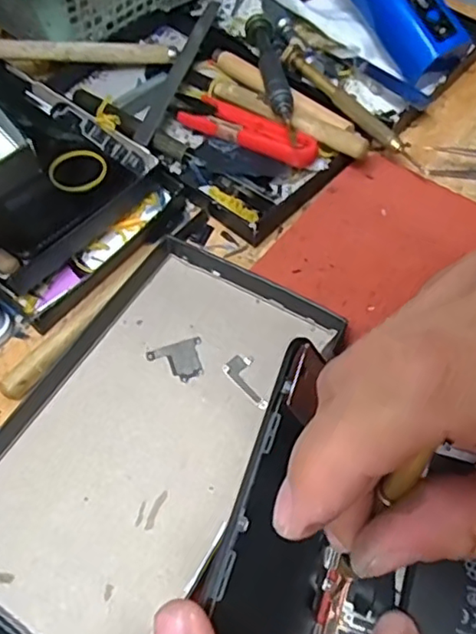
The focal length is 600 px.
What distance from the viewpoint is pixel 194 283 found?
0.286 m

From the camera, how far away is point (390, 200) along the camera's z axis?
308mm

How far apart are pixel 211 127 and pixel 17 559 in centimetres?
22.9

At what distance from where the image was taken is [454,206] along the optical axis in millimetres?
304

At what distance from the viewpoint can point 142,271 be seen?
0.288 metres

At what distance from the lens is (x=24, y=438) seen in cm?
24.5

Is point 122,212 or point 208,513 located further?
point 122,212

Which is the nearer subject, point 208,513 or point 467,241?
point 208,513

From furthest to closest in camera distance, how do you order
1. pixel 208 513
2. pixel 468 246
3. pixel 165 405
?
pixel 468 246 > pixel 165 405 > pixel 208 513

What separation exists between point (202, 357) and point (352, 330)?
0.223 feet

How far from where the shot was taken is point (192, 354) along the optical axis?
265mm

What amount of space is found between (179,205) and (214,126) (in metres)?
0.048

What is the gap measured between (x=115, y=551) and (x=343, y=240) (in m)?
0.176

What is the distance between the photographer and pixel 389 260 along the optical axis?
292 millimetres

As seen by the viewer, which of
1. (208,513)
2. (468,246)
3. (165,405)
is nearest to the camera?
(208,513)

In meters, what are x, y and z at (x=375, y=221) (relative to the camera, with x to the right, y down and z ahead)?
(0.069, -0.048, 0.303)

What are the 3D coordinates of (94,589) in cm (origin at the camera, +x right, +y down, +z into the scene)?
(-5.1, 9.7, 21.4)

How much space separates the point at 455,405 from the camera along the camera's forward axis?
10.7cm

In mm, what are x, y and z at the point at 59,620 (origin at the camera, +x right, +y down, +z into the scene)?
(-62, 105, 209)

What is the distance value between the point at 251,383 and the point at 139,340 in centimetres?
5.4

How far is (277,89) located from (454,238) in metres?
0.119

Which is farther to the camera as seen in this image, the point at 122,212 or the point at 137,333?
the point at 122,212

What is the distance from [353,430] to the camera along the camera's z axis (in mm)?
114
